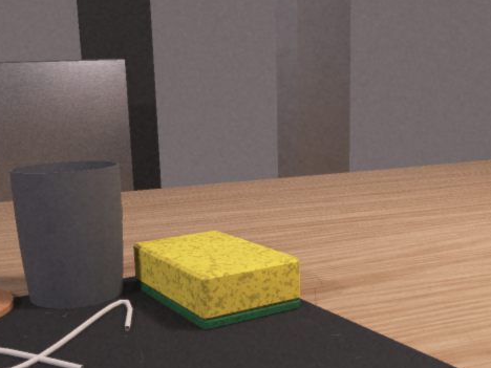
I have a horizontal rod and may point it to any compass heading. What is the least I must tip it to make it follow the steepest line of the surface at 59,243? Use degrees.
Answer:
roughly 88 deg
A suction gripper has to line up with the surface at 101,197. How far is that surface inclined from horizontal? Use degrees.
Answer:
roughly 89 deg
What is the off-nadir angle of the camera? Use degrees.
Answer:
roughly 82 deg
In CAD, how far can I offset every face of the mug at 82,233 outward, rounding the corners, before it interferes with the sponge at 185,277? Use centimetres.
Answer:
roughly 0.7 centimetres
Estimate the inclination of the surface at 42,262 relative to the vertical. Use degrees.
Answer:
roughly 3 deg
